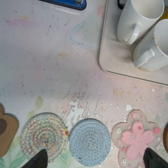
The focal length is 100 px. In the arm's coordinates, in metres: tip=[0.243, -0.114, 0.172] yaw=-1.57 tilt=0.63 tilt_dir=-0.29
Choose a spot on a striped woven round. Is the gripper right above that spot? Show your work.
Striped woven round: pixel (43, 137)
Going straight down, the gripper lands at: (81, 126)
Gap right in the picture ≈ -0.088 m
Gap up in the picture ≈ -0.020 m
Picture right, in the arm's axes = (cos(yaw), sin(yaw)) = (cos(-1.57), sin(-1.57)) = (0.001, -1.000)
Picture up, in the arm's axes = (-sin(yaw), cos(yaw)) = (1.000, 0.001)
Move = gap right * picture right + gap up * picture up = -0.088 * (0.001, -1.000) + (-0.020) * (1.000, 0.001) = (-0.020, 0.088) m
Goal = tip + move = (0.243, -0.114) + (-0.020, 0.088) = (0.223, -0.026) m
Length of the move = sqrt((-0.020)^2 + 0.088^2) = 0.090 m
Lined up (within 0.02 m)? 0.090 >= 0.02, so no
